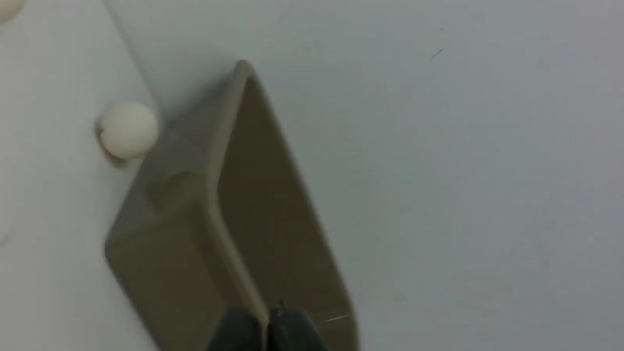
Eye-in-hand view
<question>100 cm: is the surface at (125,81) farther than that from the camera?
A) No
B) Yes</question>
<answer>A)</answer>
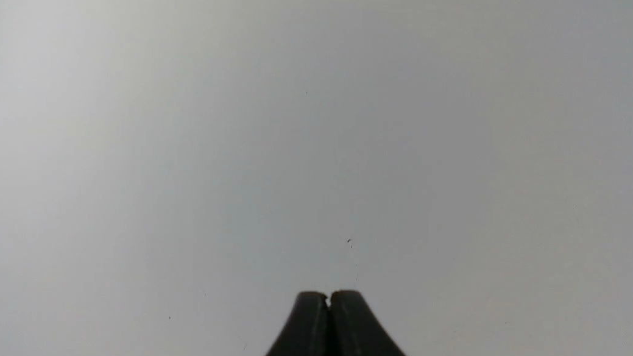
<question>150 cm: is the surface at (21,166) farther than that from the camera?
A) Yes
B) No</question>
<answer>B)</answer>
